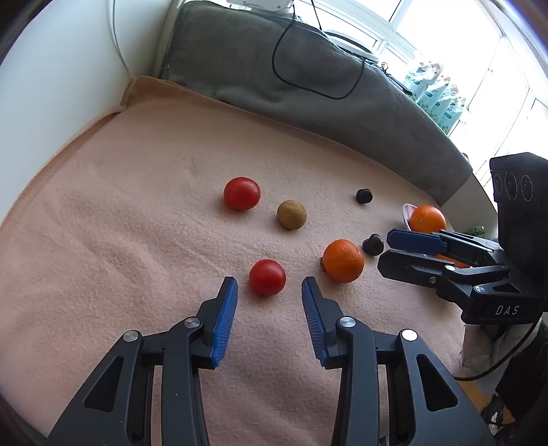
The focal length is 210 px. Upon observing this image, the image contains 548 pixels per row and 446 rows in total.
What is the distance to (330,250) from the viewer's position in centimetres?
16.8

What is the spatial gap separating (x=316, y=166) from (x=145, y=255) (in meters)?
0.268

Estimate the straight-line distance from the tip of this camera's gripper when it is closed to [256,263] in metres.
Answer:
0.020

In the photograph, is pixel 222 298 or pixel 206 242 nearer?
pixel 222 298

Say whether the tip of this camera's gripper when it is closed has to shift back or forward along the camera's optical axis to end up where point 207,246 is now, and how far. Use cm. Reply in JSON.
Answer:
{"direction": "forward", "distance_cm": 1.9}

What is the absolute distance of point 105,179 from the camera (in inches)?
5.85

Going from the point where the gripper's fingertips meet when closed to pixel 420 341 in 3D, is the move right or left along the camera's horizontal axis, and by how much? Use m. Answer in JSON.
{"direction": "right", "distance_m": 0.059}

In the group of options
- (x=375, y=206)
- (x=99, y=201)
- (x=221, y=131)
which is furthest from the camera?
(x=375, y=206)

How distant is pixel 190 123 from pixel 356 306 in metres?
0.304

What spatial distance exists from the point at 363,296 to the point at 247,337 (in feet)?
0.375

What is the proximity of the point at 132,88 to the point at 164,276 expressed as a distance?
0.309 m

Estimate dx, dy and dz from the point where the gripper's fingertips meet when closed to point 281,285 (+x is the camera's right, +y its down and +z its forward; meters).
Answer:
(0.008, 0.004, 0.009)

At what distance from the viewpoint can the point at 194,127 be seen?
25.7 centimetres

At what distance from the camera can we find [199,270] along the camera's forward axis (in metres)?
0.137

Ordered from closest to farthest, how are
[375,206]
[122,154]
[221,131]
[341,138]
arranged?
[122,154], [221,131], [375,206], [341,138]

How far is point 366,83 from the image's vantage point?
0.952 ft

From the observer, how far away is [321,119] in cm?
33.6

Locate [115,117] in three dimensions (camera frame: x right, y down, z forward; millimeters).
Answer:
(-224, -161, 212)

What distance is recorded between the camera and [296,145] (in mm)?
332

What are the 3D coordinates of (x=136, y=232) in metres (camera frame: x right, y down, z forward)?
(-0.099, 0.003, 0.134)

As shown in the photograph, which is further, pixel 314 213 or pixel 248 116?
pixel 248 116

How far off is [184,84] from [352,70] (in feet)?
0.986

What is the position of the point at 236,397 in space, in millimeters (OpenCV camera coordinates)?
(-19, 95, 90)

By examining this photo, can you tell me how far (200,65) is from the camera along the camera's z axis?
27.1 cm

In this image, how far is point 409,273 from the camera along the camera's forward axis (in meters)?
0.111

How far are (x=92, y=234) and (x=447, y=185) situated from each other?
2.510 ft
